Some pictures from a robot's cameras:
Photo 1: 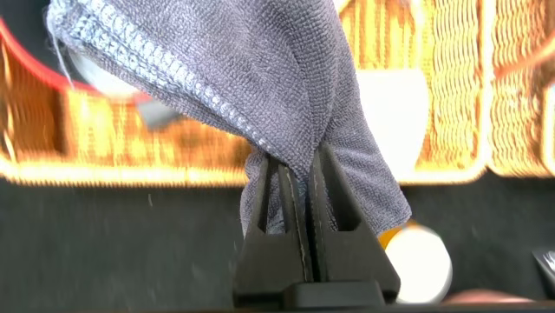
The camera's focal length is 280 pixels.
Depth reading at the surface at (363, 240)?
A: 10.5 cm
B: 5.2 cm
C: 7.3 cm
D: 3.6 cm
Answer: C: 7.3 cm
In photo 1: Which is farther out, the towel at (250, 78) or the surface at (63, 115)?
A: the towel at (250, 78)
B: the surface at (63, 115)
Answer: B: the surface at (63, 115)
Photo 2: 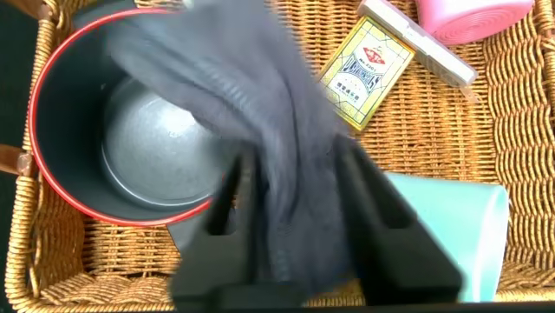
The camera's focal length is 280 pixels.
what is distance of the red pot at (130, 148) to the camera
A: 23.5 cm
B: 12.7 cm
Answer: A: 23.5 cm
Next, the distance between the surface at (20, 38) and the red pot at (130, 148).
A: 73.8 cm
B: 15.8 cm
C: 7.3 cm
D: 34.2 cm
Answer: B: 15.8 cm
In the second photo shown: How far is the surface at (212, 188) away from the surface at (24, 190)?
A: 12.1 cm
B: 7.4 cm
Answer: A: 12.1 cm
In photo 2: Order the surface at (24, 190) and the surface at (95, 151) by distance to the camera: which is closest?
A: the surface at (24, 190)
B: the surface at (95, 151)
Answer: A: the surface at (24, 190)
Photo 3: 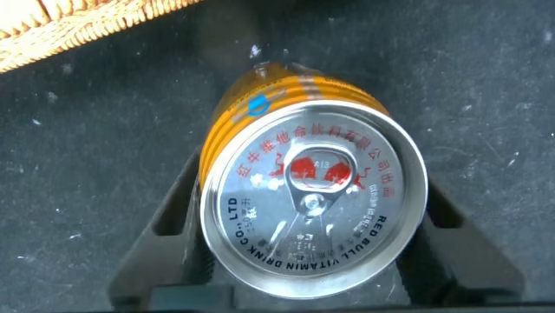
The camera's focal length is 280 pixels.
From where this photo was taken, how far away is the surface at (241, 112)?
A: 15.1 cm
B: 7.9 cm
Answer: B: 7.9 cm
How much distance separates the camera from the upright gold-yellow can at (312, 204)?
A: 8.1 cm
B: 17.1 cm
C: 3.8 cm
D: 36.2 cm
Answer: A: 8.1 cm
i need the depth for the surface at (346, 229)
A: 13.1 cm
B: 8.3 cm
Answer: B: 8.3 cm
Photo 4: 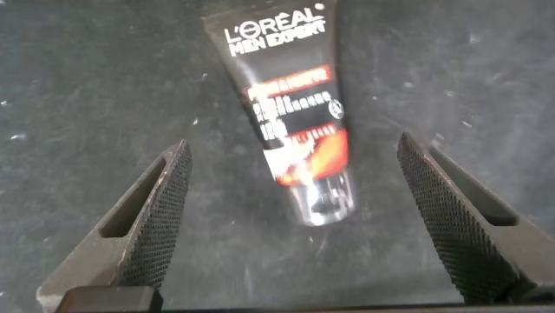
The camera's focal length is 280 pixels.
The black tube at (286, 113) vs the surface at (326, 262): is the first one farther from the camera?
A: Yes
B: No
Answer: B: No
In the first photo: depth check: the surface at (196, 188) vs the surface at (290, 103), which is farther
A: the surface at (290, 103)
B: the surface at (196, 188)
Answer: B: the surface at (196, 188)
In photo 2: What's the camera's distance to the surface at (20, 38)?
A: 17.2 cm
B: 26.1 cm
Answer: B: 26.1 cm
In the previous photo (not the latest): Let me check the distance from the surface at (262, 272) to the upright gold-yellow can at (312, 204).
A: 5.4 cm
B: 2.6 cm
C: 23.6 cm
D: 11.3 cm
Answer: B: 2.6 cm
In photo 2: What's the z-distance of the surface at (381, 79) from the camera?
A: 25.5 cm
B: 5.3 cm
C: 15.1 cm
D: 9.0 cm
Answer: A: 25.5 cm
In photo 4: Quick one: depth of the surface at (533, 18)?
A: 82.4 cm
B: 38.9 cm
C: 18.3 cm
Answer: C: 18.3 cm
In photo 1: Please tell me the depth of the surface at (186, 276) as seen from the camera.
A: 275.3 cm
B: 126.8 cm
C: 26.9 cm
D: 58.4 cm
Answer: C: 26.9 cm
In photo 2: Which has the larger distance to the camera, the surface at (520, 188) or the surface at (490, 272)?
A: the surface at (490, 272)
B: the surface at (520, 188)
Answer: B: the surface at (520, 188)
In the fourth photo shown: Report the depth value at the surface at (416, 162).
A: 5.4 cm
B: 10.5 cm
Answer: B: 10.5 cm
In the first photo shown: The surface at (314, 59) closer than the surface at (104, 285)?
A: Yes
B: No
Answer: A: Yes
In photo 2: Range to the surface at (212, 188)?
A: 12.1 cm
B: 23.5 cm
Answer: B: 23.5 cm
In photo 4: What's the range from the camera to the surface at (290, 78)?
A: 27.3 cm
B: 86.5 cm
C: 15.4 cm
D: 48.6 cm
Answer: C: 15.4 cm
